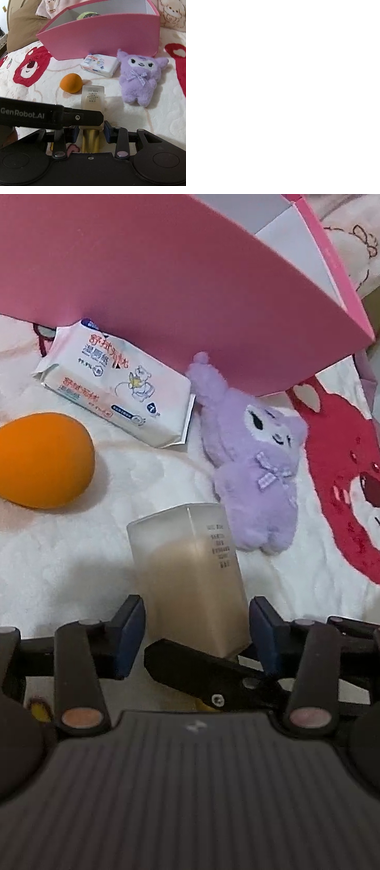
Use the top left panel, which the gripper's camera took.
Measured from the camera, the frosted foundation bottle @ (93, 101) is 13.4 cm away.
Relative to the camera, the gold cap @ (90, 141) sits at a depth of 11.4 cm.
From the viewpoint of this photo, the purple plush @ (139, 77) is 14.8 cm away.
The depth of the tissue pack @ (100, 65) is 21.2 cm.
